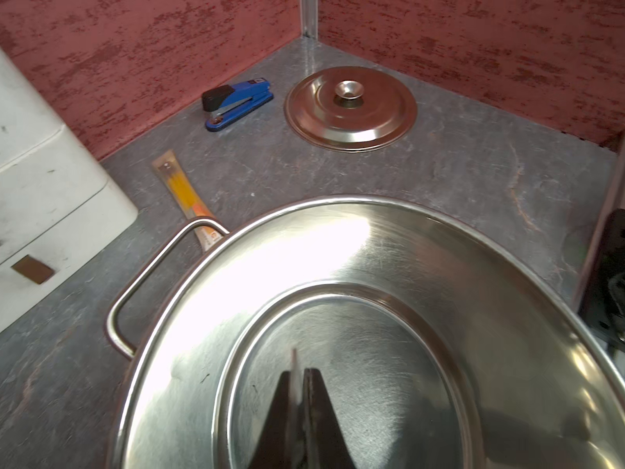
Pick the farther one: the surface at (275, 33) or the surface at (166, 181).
surface at (275, 33)

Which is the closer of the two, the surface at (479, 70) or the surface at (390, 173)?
surface at (390, 173)

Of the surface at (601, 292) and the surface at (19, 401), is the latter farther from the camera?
No

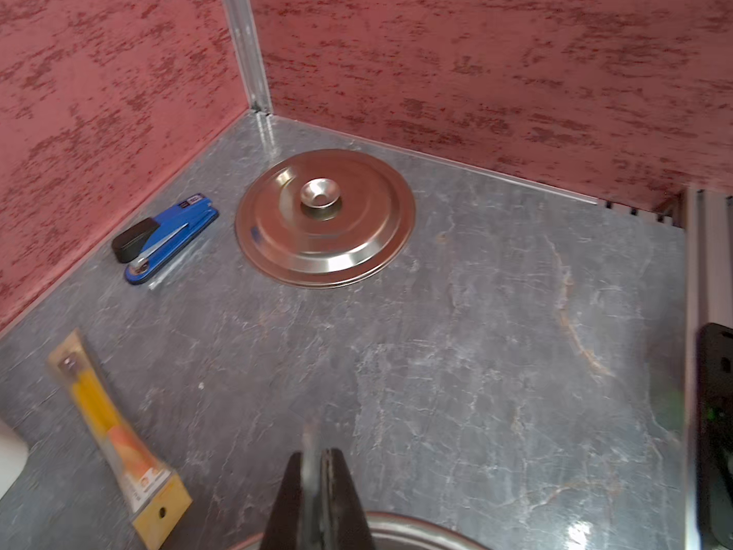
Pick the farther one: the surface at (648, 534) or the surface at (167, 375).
surface at (167, 375)

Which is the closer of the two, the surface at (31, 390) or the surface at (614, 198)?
surface at (31, 390)

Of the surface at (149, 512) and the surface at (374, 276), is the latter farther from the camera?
Yes

